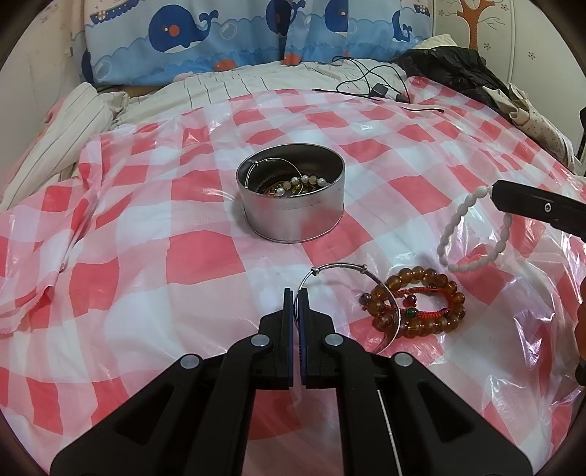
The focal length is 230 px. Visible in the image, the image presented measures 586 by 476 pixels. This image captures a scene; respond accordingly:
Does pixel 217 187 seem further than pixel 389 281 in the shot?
Yes

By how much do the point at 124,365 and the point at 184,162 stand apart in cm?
27.5

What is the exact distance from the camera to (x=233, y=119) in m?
0.386

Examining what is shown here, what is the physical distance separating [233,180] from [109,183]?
0.728 ft

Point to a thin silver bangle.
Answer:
(361, 271)

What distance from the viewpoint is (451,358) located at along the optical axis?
10.9 centimetres

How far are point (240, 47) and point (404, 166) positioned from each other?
0.924m

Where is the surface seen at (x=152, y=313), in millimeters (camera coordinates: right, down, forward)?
(-90, 48, 120)

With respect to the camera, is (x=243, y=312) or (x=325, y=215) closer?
(x=243, y=312)

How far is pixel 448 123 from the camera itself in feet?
1.042

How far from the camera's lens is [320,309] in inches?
5.61

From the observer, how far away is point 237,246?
0.594 feet

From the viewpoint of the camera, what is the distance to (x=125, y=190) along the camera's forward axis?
0.242 m

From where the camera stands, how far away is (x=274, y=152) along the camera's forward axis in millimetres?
226

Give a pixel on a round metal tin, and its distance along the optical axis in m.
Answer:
(290, 204), 0.169 m

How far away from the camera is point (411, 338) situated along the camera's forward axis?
12.4cm

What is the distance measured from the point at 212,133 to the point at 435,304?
433mm

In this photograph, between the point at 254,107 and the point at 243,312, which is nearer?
the point at 243,312

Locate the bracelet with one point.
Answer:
[472,230]

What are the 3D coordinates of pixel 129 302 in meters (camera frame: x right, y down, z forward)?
(-0.111, 0.044, 0.121)
